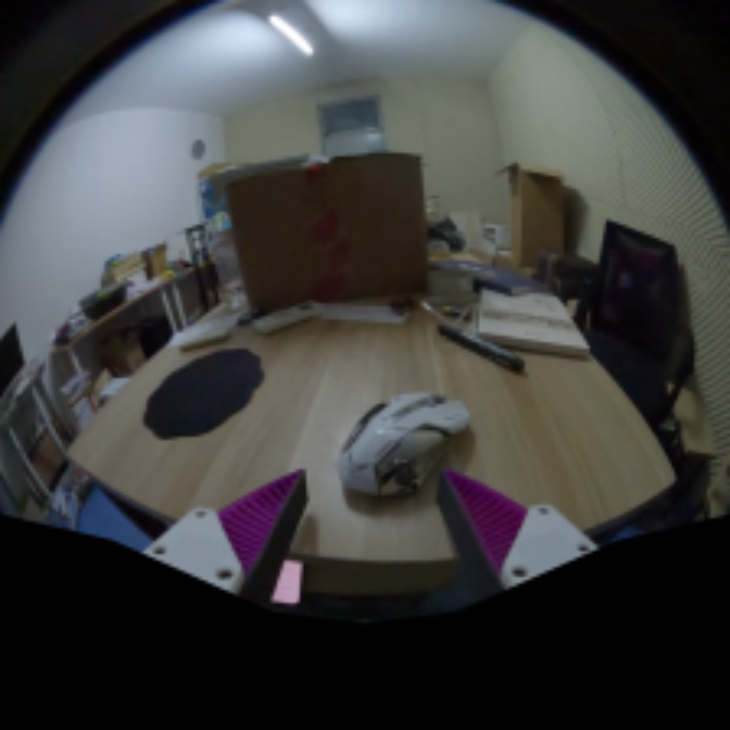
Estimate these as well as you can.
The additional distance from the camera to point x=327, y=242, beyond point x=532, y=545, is 19 inches.
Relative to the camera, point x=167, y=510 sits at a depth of 7 inches.
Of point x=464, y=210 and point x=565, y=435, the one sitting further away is point x=464, y=210.
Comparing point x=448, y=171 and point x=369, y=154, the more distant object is point x=448, y=171.
